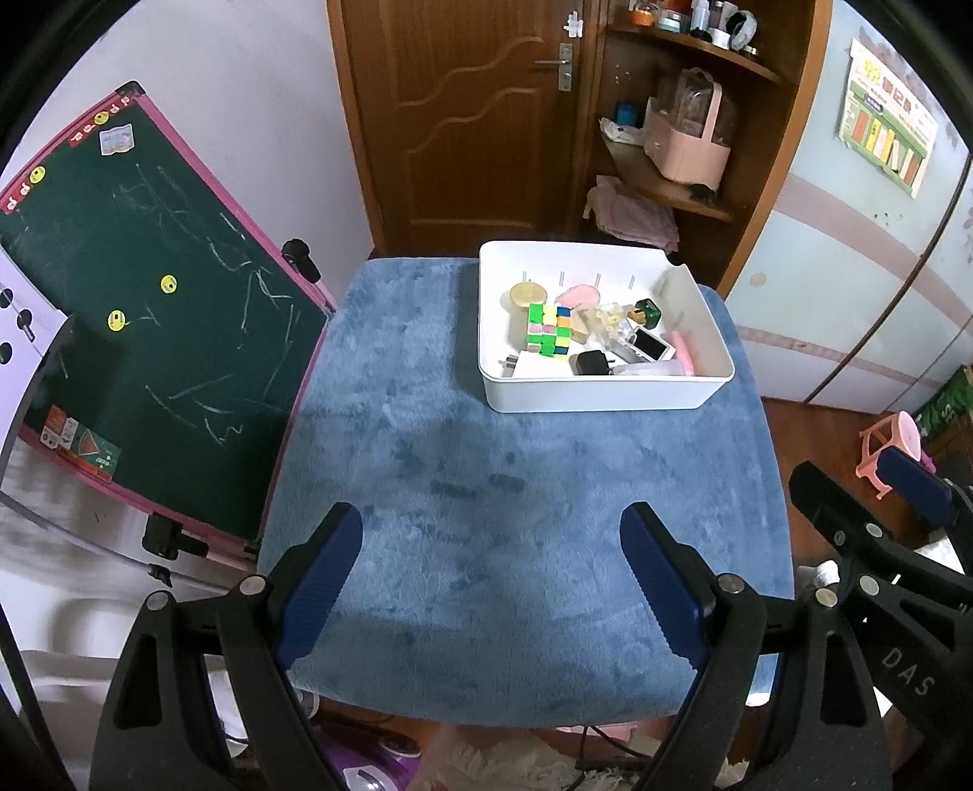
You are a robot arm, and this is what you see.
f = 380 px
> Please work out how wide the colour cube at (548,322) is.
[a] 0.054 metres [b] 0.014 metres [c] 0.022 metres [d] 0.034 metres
[a] 0.054 metres
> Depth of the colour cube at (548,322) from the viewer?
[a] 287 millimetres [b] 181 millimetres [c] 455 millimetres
[c] 455 millimetres
